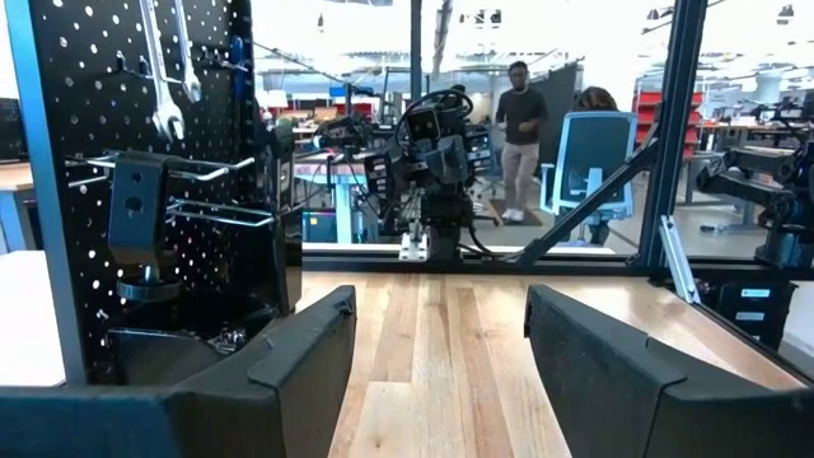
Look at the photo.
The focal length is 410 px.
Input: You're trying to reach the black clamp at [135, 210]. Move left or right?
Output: left
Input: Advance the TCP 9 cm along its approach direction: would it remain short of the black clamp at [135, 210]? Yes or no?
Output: yes
